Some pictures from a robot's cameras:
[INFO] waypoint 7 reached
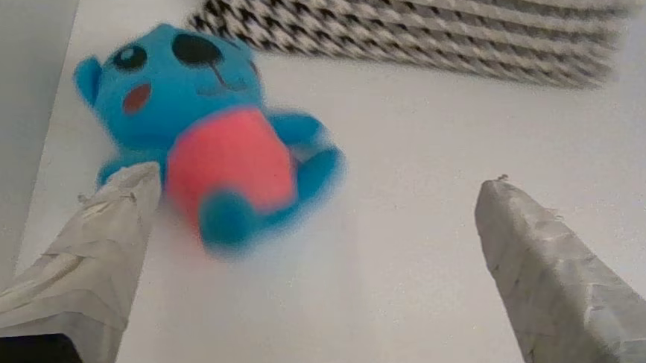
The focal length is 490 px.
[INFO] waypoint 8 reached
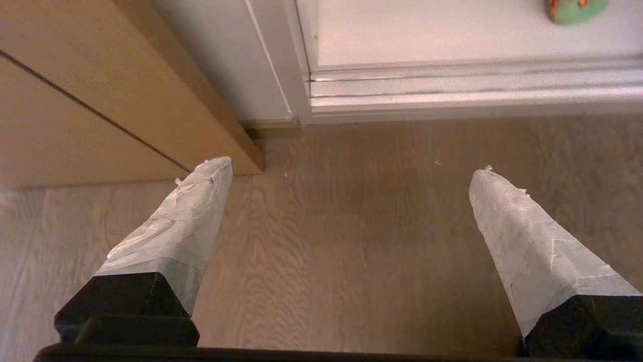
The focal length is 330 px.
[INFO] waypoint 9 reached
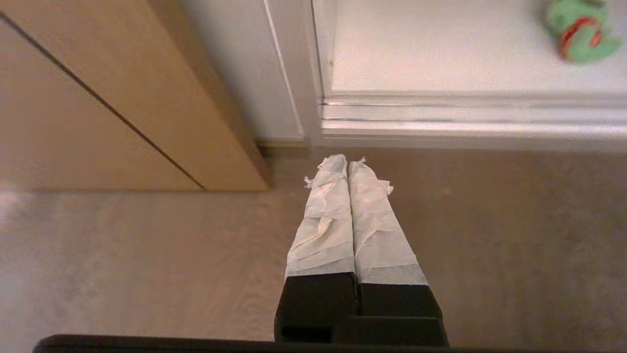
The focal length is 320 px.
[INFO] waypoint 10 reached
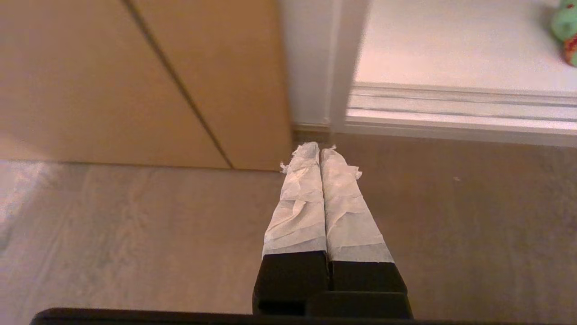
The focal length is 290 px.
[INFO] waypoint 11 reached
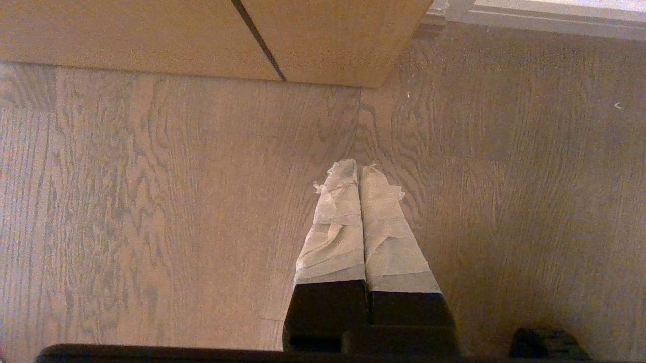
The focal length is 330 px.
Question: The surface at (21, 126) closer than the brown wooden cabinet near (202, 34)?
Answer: No

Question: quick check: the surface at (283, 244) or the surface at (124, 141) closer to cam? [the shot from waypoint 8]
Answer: The surface at (124, 141)

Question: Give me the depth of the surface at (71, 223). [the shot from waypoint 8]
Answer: 775 mm

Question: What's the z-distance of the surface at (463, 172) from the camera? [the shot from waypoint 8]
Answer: 733 mm

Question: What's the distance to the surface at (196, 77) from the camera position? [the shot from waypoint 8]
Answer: 427 mm

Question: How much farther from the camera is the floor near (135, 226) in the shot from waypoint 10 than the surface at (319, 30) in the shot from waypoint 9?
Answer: 117 mm

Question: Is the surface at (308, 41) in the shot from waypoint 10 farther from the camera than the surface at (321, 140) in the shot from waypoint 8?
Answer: No

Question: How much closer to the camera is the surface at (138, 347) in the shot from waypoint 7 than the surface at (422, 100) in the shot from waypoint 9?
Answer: 450 mm

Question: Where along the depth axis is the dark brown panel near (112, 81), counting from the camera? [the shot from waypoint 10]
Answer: 434 mm

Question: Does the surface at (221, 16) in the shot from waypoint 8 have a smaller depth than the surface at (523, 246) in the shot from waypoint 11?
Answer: Yes

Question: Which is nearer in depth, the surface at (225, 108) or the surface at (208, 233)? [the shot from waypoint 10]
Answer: The surface at (225, 108)

